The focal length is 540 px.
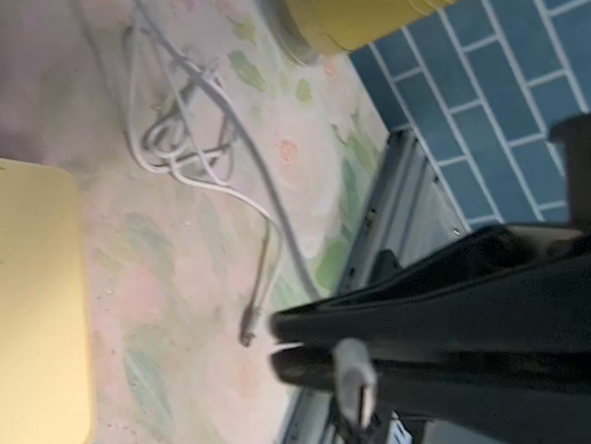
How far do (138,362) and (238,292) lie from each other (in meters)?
0.104

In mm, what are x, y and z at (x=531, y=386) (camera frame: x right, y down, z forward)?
(45, 31, 129)

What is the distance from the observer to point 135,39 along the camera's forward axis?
34.8cm

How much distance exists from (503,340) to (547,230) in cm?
4.6

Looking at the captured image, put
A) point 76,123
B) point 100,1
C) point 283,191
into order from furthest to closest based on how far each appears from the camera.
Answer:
1. point 283,191
2. point 100,1
3. point 76,123

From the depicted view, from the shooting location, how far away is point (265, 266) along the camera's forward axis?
42.5 cm

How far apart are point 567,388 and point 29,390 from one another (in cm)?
18.6

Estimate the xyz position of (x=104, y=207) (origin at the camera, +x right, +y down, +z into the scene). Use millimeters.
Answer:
(-115, -7, 301)

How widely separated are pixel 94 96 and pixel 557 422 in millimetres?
275

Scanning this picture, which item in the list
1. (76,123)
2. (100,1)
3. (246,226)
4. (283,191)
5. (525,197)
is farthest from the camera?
(525,197)

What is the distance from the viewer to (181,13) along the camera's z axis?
400 mm

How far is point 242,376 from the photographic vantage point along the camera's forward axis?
37.9 centimetres

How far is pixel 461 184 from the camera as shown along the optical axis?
2.531ft

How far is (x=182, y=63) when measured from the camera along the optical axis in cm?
38.6

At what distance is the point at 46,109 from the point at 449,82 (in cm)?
52.8

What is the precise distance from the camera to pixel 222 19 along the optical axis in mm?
446

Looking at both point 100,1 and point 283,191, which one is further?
point 283,191

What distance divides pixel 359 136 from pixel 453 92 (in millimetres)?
151

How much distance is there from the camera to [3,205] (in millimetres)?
211

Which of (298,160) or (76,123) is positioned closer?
(76,123)

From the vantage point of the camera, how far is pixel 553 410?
0.414 ft

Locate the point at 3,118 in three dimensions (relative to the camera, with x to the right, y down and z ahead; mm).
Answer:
(-155, -51, 253)
